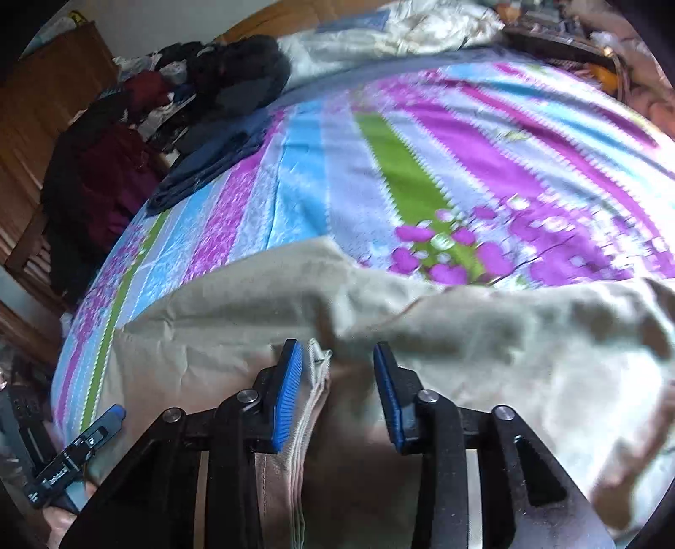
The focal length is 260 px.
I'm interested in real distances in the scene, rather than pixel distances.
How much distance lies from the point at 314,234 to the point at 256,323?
93 mm

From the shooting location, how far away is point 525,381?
0.310ft

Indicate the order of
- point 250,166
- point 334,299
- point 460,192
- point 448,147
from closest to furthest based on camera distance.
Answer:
point 334,299 → point 460,192 → point 448,147 → point 250,166

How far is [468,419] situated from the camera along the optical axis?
0.07 m

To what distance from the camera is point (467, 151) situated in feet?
0.71

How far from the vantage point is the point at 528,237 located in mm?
139

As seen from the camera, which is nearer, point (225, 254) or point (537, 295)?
point (537, 295)

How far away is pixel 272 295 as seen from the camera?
15.8 cm

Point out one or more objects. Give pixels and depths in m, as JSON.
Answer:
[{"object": "striped bed", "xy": [338, 178], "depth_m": 0.262}]

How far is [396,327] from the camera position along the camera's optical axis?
0.12 metres

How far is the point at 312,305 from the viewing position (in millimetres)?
147

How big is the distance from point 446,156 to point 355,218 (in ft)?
0.40

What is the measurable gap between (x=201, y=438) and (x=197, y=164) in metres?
0.57

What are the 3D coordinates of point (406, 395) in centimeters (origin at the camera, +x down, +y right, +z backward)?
(3.8, 2.3, -7.8)

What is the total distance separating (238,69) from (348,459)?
3.792 ft

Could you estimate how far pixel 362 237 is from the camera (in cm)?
19.4

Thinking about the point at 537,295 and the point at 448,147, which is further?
the point at 448,147

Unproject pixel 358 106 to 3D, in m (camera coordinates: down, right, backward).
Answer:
(-0.329, 0.042, -0.404)
